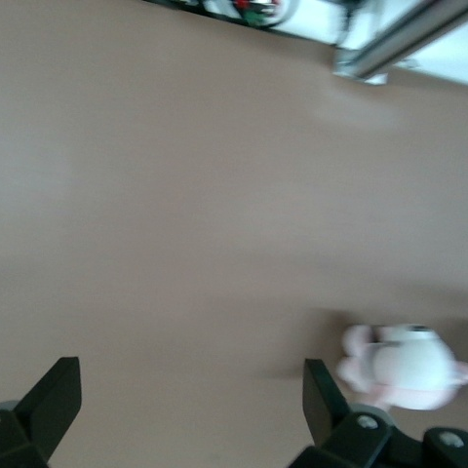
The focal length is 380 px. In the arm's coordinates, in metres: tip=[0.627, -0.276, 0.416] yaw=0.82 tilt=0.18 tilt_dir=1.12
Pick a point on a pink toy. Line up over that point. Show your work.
Pink toy: at (410, 370)
Spot straight below the gripper: (162, 270)
Gap right in the image ≈ 0.304 m
Gap up in the image ≈ -0.122 m
Image right, in the arm's axes = (cos(yaw), sin(yaw)) = (cos(0.82), sin(0.82)) = (0.682, 0.731)
Image up, in the arm's axes = (-sin(yaw), cos(yaw)) = (-0.731, 0.682)
Move = gap right × image right + gap up × image up = 0.304 × (0.682, 0.731) + (-0.122) × (-0.731, 0.682) = (0.297, 0.139) m
New position = tip + move = (0.627, -0.276) + (0.297, 0.139) = (0.924, -0.137) m
Distance to move = √(0.297² + 0.139²) = 0.328 m
Lined up before moving (within 0.02 m)? 0.328 ≥ 0.02, so no
